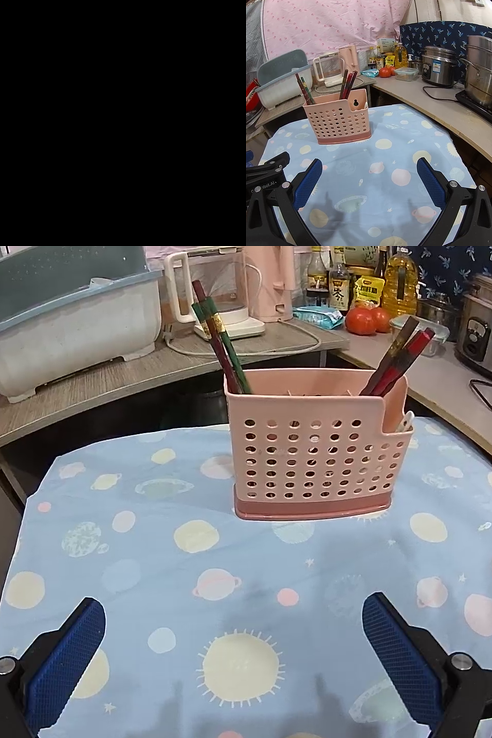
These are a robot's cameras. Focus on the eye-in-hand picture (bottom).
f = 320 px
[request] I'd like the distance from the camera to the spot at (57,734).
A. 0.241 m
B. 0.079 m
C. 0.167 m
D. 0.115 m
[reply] C
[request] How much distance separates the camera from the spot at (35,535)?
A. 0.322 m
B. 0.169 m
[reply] A
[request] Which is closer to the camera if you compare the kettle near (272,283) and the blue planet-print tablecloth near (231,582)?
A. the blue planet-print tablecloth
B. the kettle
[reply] A
